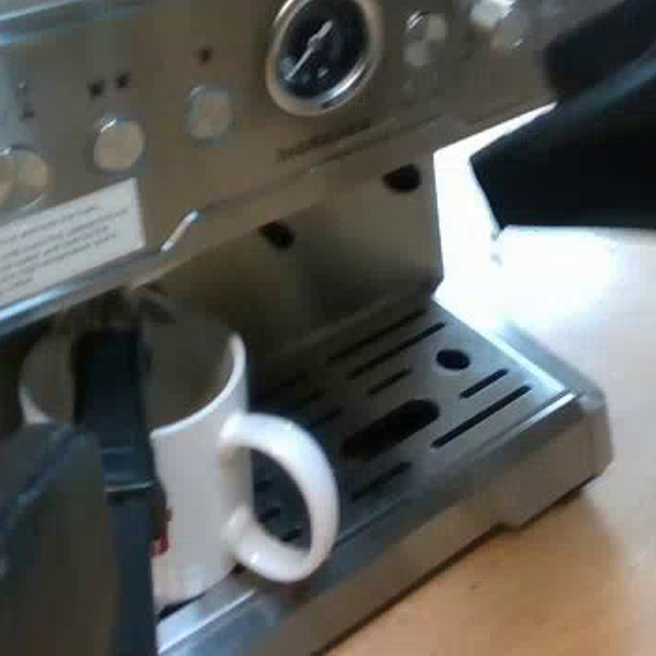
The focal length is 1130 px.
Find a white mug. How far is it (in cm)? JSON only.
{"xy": [206, 436], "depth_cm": 40.2}
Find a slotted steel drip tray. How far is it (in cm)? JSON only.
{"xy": [456, 432], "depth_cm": 52.5}
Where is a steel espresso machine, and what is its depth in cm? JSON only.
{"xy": [172, 53], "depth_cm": 31.3}
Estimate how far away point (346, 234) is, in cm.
55.5
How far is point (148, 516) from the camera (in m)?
0.306
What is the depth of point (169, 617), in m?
0.436
